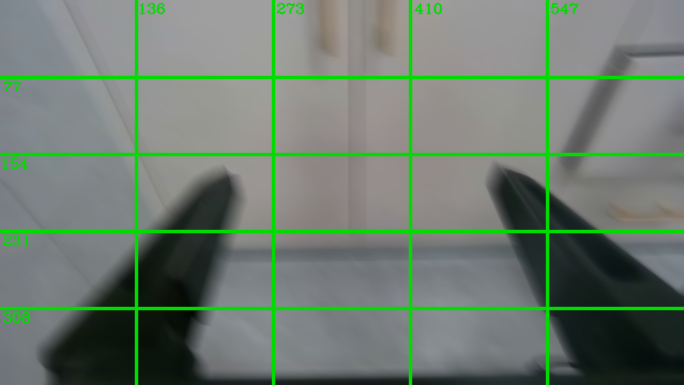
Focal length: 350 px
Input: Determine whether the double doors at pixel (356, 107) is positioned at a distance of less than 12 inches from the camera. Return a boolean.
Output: false
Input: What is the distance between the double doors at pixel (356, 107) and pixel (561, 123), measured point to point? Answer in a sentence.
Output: Taking depth into account, the double doors at pixel (356, 107) and pixel (561, 123) are 14.4 inches apart.
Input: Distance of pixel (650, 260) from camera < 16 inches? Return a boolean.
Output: false
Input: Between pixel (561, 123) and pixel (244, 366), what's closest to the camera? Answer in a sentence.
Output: Of pixel (561, 123) and pixel (244, 366), the camera is closer to pixel (561, 123).
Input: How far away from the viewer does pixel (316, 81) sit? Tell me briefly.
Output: The picture puts pixel (316, 81) at a depth of 22.1 inches.
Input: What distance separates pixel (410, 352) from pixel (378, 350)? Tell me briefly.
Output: The Euclidean distance from pixel (410, 352) to pixel (378, 350) measures 2.7 inches.
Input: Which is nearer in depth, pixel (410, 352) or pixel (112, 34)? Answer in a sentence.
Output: In this photo, of pixel (410, 352) and pixel (112, 34), the one closer to the camera is pixel (112, 34).
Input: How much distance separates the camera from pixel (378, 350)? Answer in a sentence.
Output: In this image, the depth of pixel (378, 350) is roughly 30.1 inches.
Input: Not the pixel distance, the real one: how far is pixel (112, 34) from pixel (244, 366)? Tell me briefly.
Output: As the crow flies, pixel (112, 34) to pixel (244, 366) is 26.0 inches.
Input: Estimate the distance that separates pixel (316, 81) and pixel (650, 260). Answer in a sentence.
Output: The segment joining pixel (316, 81) and pixel (650, 260) has a length of 37.8 inches.
